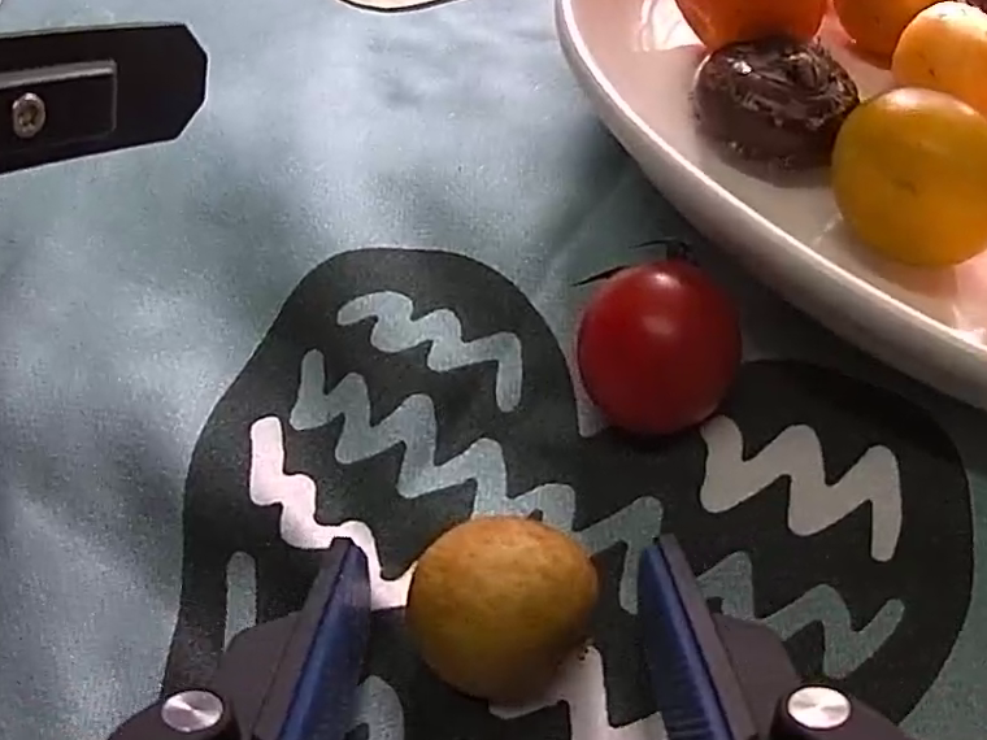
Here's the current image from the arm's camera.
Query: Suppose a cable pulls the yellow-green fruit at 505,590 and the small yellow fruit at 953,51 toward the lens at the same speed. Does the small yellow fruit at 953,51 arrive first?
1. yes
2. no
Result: 2. no
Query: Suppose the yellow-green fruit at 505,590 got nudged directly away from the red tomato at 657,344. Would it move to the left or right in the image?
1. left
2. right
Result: 1. left
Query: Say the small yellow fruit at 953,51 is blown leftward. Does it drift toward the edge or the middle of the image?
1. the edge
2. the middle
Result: 2. the middle
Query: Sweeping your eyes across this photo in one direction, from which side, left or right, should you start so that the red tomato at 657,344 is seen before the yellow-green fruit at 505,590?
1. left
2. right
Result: 2. right
